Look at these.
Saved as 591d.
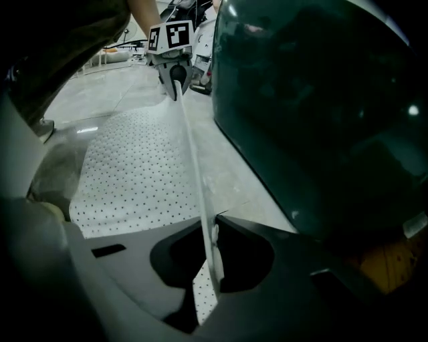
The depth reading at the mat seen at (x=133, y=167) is 20 centimeters.
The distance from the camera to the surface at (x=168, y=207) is 18 centimeters.
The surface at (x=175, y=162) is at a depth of 24 centimeters.
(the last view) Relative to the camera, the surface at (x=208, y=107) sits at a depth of 55 centimeters.
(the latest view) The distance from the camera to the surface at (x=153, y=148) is 25 centimeters.
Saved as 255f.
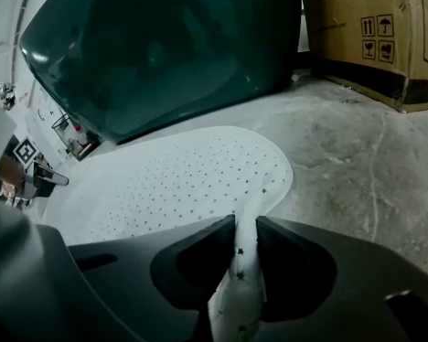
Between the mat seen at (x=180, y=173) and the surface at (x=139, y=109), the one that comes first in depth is the mat seen at (x=180, y=173).
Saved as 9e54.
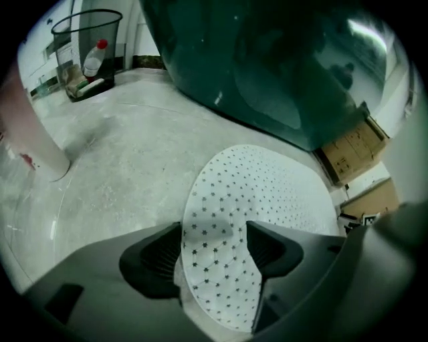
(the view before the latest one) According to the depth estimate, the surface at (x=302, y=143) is 16 centimeters from the camera.
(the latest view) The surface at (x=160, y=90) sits 24 centimeters from the camera.
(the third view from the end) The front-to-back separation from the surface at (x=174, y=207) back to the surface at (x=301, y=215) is 5 centimeters.
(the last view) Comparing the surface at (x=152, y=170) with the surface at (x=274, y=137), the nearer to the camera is the surface at (x=152, y=170).
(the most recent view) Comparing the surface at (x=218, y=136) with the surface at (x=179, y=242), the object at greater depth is the surface at (x=218, y=136).
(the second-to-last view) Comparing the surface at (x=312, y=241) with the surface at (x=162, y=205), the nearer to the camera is the surface at (x=312, y=241).
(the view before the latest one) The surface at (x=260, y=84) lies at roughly 32 centimeters from the camera.
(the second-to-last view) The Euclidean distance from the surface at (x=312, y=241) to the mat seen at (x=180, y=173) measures 16 centimeters.
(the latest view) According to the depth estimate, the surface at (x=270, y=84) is 16 centimeters from the camera.
